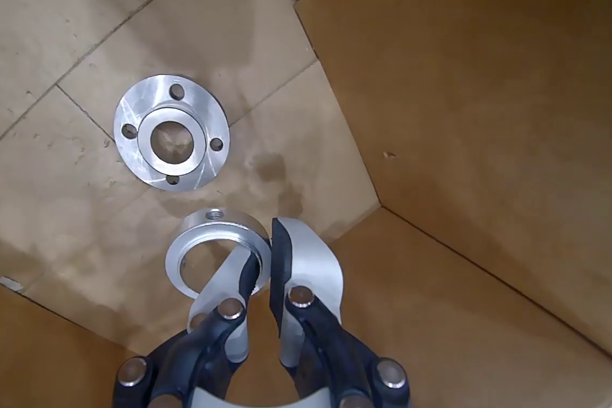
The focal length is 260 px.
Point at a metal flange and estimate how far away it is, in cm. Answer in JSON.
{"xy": [171, 139], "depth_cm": 13.4}
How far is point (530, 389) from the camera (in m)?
0.10
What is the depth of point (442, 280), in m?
0.14
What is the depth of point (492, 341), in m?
0.12
